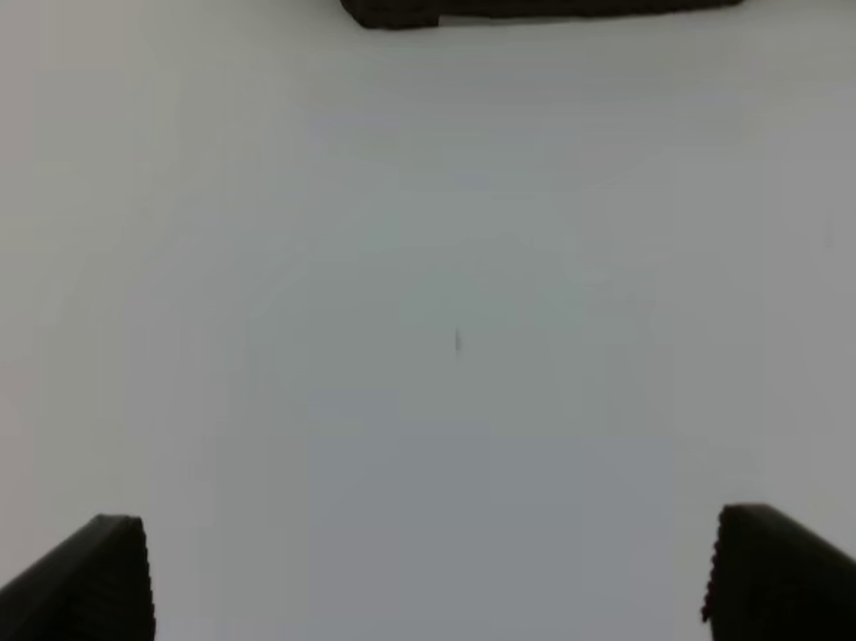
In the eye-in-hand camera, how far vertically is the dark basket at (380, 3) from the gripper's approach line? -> Looks like 2.1 in up.
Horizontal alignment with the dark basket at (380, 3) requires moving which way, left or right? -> I'm going with left.
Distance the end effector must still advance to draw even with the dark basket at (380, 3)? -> Roughly 14.5 in.
